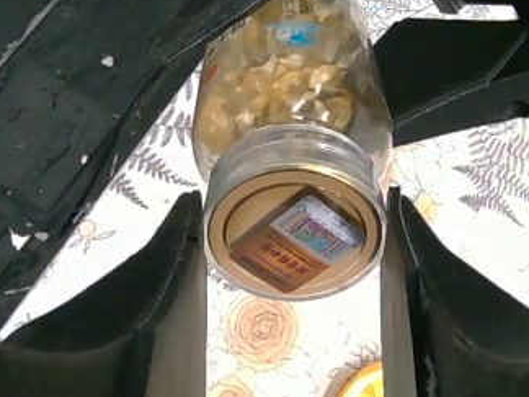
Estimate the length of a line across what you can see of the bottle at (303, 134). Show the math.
Physical size ≈ 4.9 cm
Edges: (193, 134), (391, 134)
Apparent size = 391 - 193 = 198 px
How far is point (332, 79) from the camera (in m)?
0.154
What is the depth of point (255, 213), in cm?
12.7
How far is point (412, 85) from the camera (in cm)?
19.6
